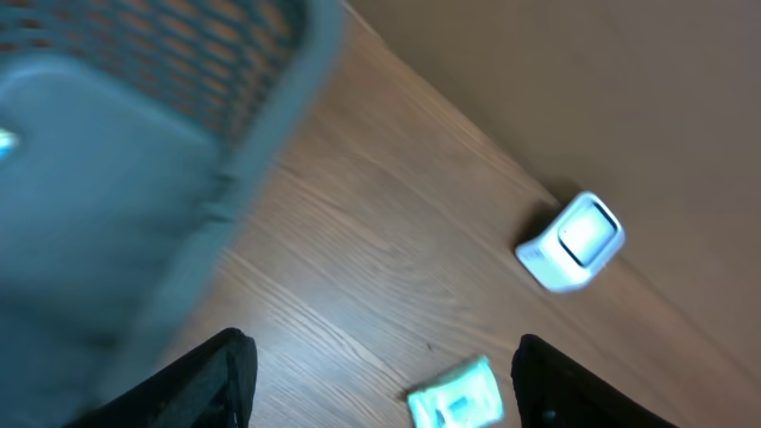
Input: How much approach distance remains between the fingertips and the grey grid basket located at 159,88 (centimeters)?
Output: Approximately 32.9 cm.
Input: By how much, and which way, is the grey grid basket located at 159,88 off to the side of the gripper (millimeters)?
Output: Just about 222 mm left.
